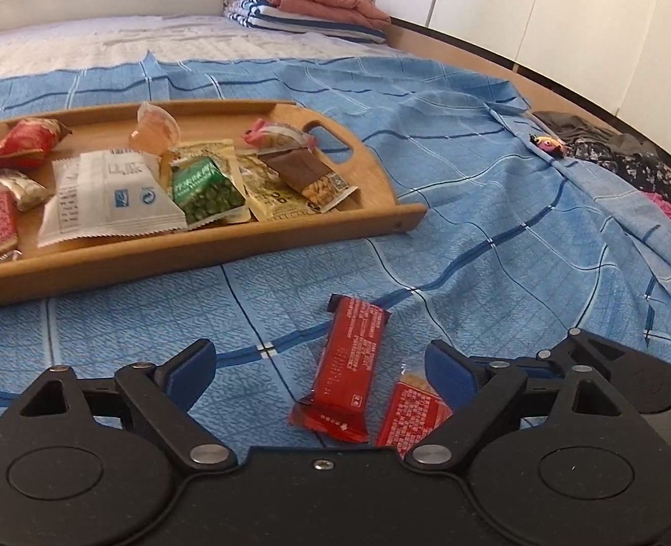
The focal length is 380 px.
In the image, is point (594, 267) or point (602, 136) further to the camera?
point (602, 136)

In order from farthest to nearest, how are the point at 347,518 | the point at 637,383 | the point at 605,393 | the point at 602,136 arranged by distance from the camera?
1. the point at 602,136
2. the point at 637,383
3. the point at 605,393
4. the point at 347,518

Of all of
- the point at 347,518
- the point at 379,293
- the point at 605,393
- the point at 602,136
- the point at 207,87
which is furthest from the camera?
the point at 602,136

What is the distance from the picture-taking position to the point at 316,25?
1.12 metres

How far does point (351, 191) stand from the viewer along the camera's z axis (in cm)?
31.0

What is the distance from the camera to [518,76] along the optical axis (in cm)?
95.8

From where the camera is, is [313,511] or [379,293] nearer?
[313,511]

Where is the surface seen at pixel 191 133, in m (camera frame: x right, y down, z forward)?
(-0.144, -0.139, 0.344)

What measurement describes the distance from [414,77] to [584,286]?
711 mm

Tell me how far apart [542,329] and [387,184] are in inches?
6.75

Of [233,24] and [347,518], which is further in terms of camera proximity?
[233,24]

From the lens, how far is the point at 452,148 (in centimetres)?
50.5

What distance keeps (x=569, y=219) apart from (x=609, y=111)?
689 millimetres

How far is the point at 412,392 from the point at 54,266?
0.650 ft

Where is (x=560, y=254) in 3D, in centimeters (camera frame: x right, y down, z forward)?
(24.0, -1.7, 35.5)

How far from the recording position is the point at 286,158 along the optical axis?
0.967 feet

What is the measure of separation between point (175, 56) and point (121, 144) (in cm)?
48.4

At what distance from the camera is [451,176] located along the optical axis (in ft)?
1.36

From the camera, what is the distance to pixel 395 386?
0.19 meters

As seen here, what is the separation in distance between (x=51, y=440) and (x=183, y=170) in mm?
233

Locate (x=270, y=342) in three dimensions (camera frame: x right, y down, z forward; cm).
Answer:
(-3.3, 3.6, 19.3)

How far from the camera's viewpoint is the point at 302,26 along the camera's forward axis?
110.0 cm

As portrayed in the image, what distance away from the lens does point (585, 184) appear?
504mm
